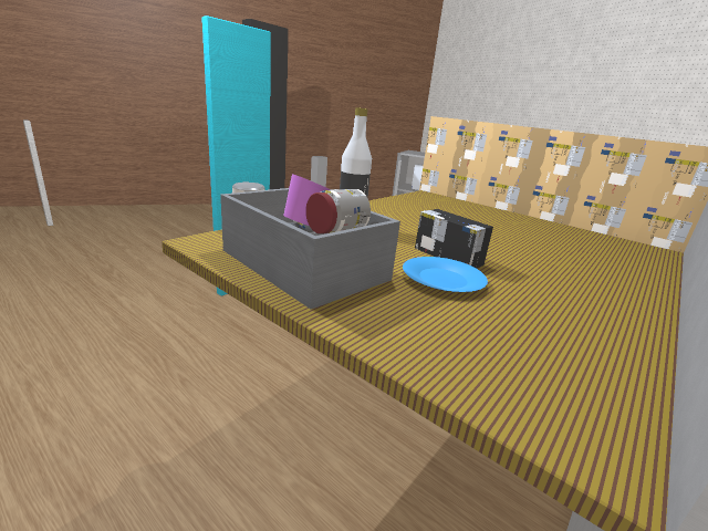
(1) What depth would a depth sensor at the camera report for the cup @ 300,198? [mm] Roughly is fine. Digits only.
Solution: 703
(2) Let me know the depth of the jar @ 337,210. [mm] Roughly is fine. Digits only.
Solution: 656
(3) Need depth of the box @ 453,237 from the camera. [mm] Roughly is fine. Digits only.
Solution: 837
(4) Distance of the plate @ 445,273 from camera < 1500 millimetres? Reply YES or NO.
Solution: YES
